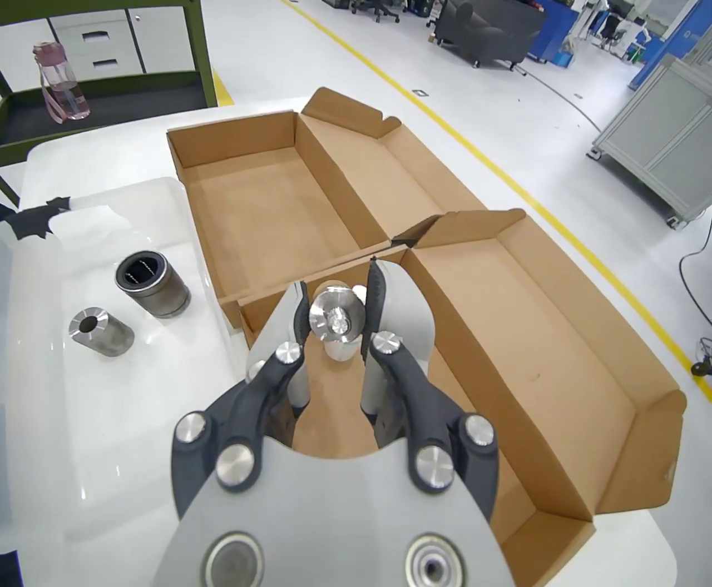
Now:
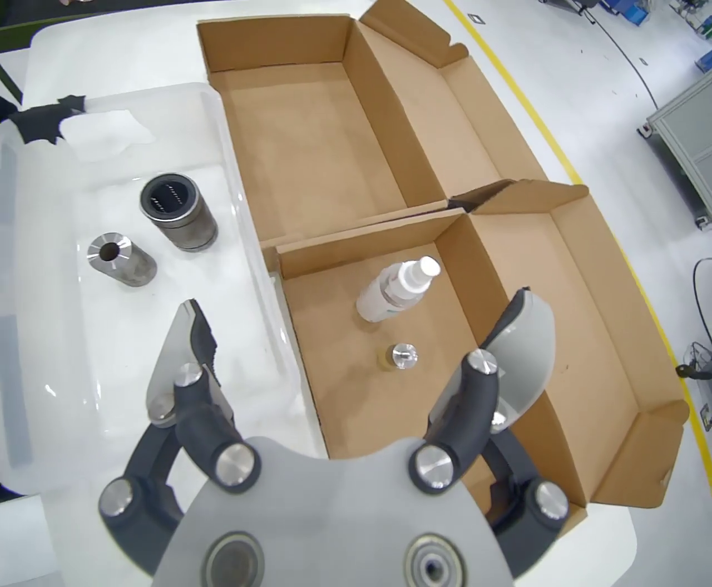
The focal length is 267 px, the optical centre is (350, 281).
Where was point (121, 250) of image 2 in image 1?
[99, 322]
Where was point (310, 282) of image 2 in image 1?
hidden
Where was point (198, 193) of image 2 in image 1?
[167, 263]
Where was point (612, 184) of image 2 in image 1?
[575, 206]
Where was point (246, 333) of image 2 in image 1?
[218, 389]
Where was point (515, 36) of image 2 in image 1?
[457, 101]
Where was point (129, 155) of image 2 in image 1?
[111, 242]
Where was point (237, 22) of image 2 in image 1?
[200, 127]
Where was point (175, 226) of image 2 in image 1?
[146, 294]
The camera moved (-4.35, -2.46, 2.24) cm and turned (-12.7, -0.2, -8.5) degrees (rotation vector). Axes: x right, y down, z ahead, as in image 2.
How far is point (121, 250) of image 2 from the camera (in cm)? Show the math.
Match in image 1: (99, 322)
Lens distortion: too large to triangulate
Depth by eye ≈ 23.0 cm
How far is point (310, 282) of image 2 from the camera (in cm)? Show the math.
Match in image 1: hidden, so can't triangulate
Depth by eye ≈ 30.3 cm
